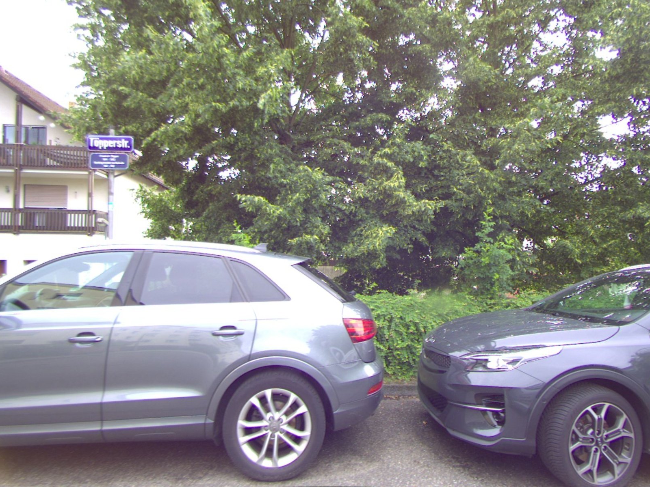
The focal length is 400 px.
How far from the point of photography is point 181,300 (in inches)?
148

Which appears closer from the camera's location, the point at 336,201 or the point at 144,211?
the point at 336,201

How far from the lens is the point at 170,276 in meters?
3.77

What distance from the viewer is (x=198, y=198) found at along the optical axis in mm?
10684

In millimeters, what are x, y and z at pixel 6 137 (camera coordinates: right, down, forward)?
(-15696, -5013, 20094)

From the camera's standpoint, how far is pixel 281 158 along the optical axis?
717cm

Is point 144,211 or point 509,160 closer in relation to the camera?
point 509,160

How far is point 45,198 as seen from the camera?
64.6 ft

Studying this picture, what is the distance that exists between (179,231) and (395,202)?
779 cm

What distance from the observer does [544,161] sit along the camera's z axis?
7353 millimetres

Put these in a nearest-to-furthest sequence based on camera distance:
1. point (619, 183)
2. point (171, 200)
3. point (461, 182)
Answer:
point (461, 182) < point (619, 183) < point (171, 200)

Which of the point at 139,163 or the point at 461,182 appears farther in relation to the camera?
the point at 139,163

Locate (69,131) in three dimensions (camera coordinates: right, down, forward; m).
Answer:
(-5.37, -2.27, 8.54)

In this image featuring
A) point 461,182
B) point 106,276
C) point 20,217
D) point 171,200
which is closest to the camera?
point 106,276

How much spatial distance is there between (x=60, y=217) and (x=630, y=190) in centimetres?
2060

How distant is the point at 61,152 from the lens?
61.8 ft

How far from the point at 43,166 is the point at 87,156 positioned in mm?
16658

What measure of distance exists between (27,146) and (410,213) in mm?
19251

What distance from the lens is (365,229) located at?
5970mm

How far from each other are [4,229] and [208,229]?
50.1 feet

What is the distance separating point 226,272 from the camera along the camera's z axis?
2.99 m

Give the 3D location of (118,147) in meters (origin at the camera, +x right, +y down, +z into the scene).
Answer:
(-2.61, -1.16, 5.12)

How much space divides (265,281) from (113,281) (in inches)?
41.3
